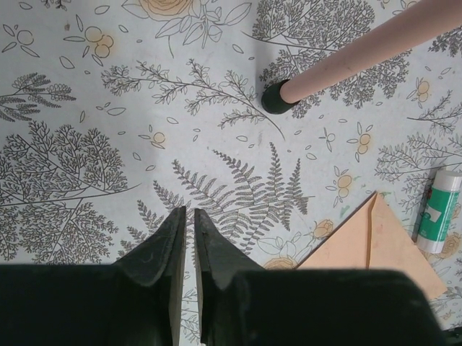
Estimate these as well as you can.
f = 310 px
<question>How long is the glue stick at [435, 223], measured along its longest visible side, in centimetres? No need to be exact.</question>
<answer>Approximately 8 centimetres.</answer>
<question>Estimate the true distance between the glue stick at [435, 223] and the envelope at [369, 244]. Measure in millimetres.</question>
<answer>About 60 millimetres apart.</answer>
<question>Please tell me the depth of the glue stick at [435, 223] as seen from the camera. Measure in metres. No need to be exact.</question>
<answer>0.27 metres from the camera.</answer>
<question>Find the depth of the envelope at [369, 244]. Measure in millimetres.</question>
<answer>Approximately 276 millimetres.</answer>
